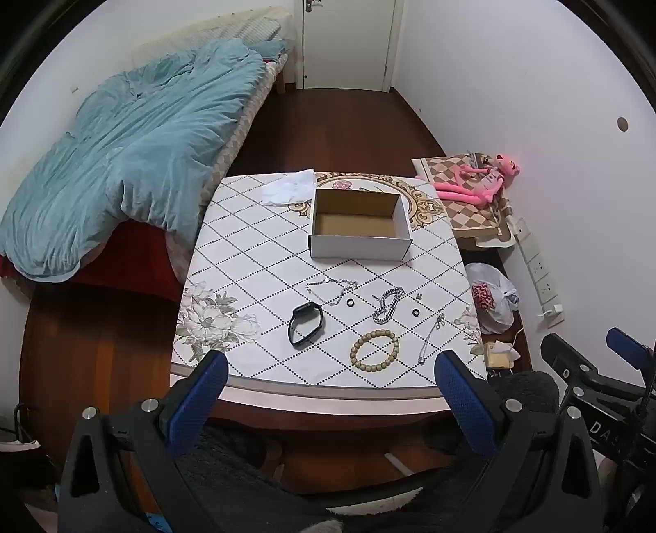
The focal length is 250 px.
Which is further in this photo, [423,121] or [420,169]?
[423,121]

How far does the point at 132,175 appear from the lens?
375 mm

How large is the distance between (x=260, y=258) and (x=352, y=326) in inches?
8.50

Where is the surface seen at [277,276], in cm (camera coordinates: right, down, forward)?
(-9.6, -0.4, 45.6)

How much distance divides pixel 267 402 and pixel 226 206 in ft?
1.413

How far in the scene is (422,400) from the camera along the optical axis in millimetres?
357

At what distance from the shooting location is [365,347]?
0.400 m

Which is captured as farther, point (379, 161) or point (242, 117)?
point (379, 161)

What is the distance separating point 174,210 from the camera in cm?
43.8

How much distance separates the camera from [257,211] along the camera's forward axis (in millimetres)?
530

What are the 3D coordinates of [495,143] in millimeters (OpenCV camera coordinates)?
(762, -622, 845)

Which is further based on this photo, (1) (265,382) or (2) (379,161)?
(2) (379,161)

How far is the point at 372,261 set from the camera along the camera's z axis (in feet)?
1.573

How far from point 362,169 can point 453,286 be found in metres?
1.048

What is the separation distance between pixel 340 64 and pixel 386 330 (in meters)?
2.480

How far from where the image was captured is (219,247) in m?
0.482

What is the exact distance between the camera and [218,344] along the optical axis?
1.277 ft
